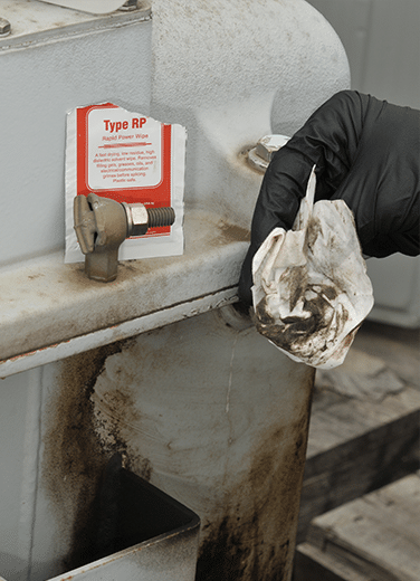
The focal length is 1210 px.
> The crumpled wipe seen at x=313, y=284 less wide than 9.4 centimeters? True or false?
True
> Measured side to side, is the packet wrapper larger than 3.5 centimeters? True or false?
True
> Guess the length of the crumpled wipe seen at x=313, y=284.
10.9 centimeters
